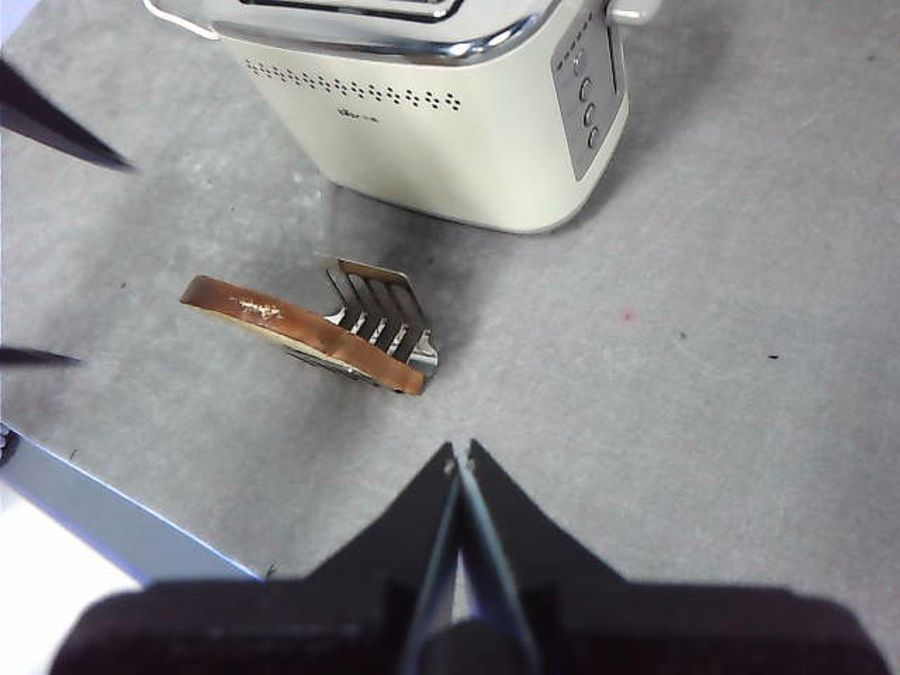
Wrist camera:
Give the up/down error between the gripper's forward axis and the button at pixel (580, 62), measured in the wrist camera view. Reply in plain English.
Target offset 3.4in up.
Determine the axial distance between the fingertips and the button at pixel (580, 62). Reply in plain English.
11.6in.
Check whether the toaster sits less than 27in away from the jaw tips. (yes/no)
yes
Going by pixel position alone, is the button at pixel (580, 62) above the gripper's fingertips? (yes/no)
Yes.
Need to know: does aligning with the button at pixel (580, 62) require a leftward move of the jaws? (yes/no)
no
